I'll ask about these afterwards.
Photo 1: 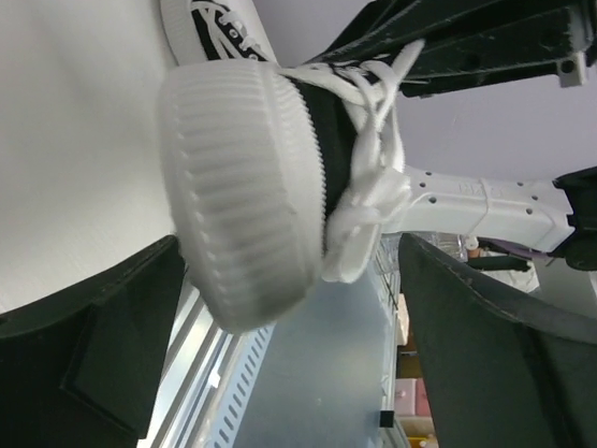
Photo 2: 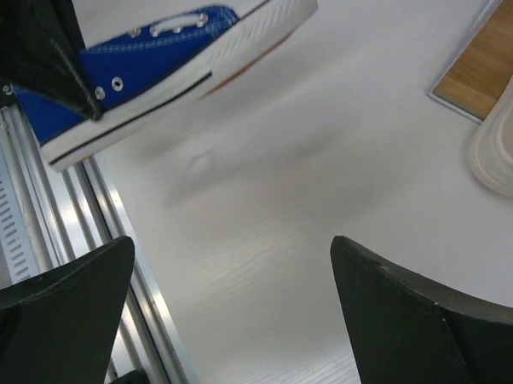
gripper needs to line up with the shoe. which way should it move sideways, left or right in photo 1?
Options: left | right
left
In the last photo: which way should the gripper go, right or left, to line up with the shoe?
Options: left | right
left
